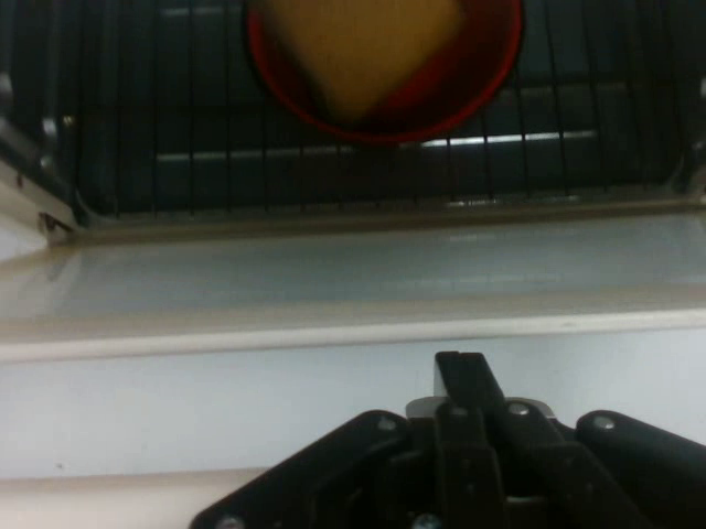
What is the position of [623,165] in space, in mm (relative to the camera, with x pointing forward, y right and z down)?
(442, 177, -64)

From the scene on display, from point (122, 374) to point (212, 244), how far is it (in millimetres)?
106

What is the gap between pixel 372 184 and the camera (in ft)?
1.459

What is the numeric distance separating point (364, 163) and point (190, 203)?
119 millimetres

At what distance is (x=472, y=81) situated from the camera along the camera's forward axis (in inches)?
15.56

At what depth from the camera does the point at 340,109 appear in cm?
40.5

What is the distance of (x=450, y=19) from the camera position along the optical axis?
1.331 ft

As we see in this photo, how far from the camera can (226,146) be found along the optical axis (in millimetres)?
451

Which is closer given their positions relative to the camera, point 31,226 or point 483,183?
point 31,226

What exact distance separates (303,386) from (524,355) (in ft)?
0.482

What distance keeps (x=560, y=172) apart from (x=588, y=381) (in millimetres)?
139

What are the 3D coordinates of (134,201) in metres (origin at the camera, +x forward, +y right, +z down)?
(0.442, -0.145, -0.041)

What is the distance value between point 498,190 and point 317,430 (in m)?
0.198

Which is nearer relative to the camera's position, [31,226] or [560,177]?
[31,226]

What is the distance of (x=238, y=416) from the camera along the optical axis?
1.437 ft

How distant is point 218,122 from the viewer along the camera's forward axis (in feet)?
1.491

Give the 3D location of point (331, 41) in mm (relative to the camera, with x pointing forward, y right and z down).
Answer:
(389, -13, -129)

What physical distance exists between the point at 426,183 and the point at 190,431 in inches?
8.86

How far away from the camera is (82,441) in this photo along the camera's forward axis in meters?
0.438

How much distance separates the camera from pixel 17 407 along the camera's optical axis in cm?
44.4
